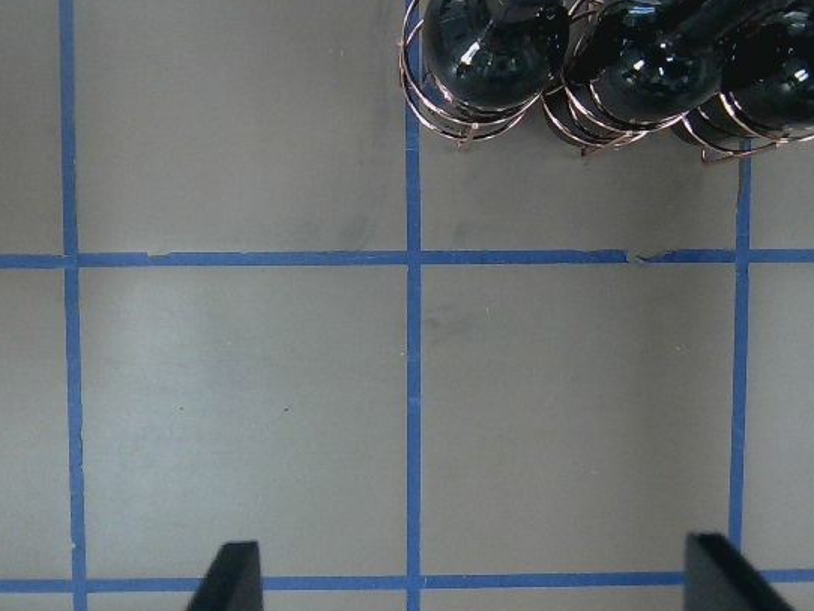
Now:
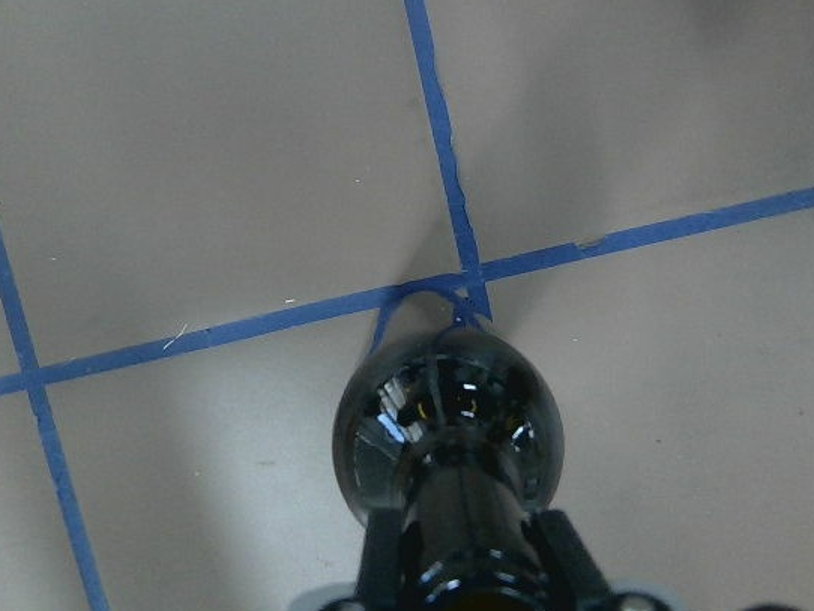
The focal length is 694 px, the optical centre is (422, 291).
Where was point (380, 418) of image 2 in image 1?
out of view
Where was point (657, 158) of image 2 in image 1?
[215, 207]
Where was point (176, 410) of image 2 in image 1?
out of view
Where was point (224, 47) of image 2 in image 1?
out of view
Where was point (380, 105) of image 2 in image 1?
[29, 127]
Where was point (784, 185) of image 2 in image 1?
[300, 246]
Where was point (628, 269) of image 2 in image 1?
[181, 280]
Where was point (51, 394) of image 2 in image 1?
out of view
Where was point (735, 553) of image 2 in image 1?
[223, 503]
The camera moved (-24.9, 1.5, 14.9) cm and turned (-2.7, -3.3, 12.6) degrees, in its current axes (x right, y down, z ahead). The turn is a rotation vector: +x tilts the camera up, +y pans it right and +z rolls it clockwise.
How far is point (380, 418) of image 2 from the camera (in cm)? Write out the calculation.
Same point in image 1: out of view, so can't triangulate
Estimated depth ≈ 19.6 cm
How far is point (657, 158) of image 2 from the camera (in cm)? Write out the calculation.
Same point in image 1: (215, 207)
Lens distortion: small
With the camera's turn undone = (215, 207) rotated by (2.7, 3.3, -12.6) degrees = (240, 218)
Parallax in x = 240 - 657 = -417 px
Pixels from centre = 240 - 422 = -182 px
Depth = (focal length * move right - pixels from centre * move ahead) / parallax = (694 * (-24.9) - (-182) * 14.9) / (-417) = (-17280.6 - (-2711.8)) / (-417) = -14568.8 / (-417) = 34.9 cm
